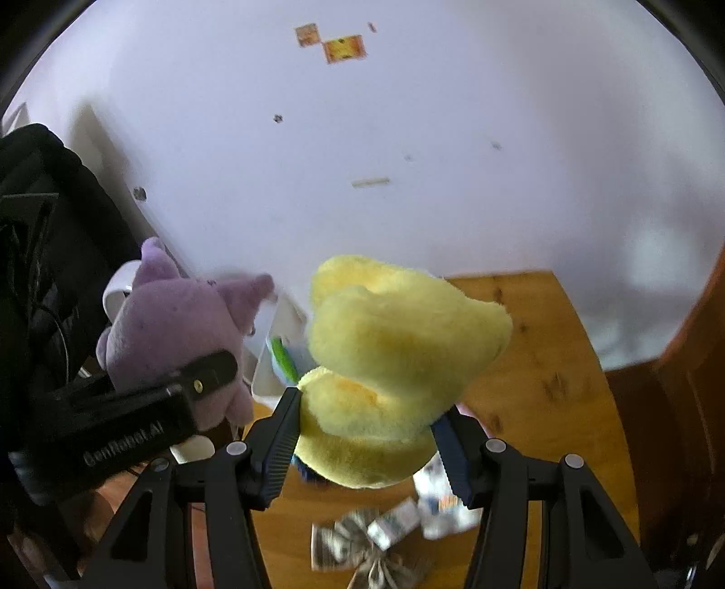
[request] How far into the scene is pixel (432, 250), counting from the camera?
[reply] About 53.9 cm
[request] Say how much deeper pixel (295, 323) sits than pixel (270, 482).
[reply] About 44.9 cm
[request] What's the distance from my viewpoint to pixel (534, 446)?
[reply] About 32.0 cm
